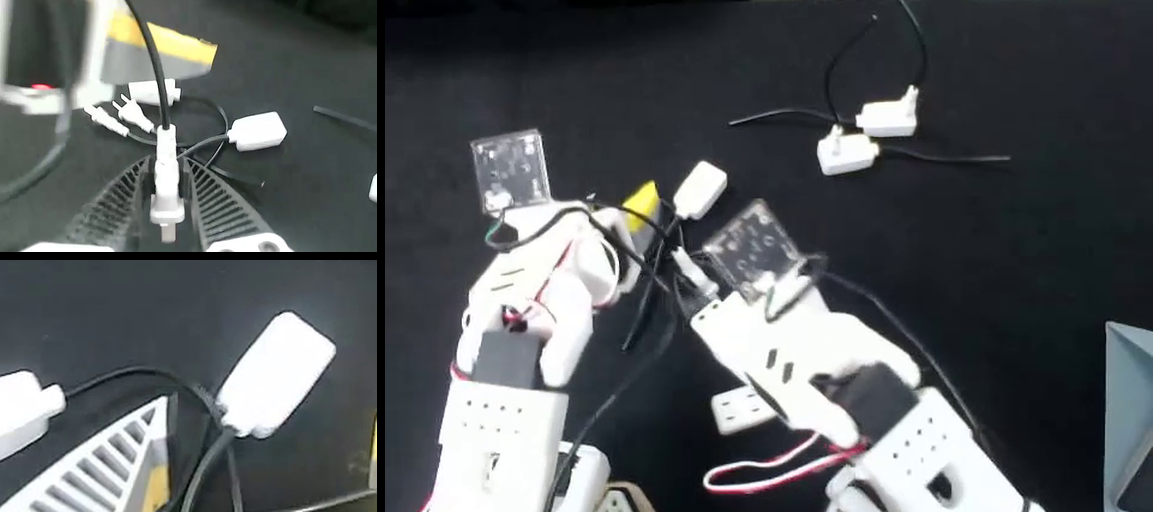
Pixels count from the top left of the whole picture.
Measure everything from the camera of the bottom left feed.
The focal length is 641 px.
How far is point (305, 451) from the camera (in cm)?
28.1
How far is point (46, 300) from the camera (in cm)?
28.7
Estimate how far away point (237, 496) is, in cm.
26.3
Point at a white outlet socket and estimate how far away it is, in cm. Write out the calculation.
Pixel: (275, 373)
Opposite edges: (242, 355), (301, 402)
Span in pixels = √((301 - 242)² + (402 - 355)²) = 75 px
Real span ≈ 3.2 cm
Distance from the camera = focal length · real span / span in pixels = 641 · 3.2 / 75 = 27.3 cm
